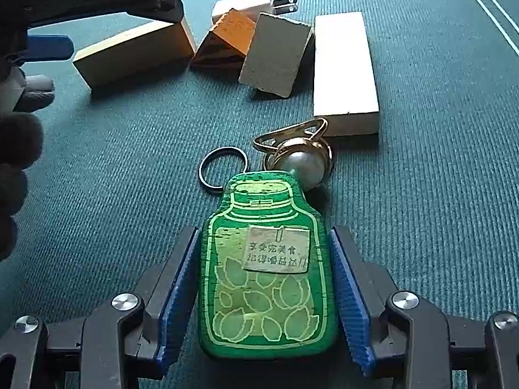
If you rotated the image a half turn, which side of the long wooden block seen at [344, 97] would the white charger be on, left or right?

right

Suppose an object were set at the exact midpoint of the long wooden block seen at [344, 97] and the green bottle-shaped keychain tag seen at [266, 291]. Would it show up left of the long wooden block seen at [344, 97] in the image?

yes

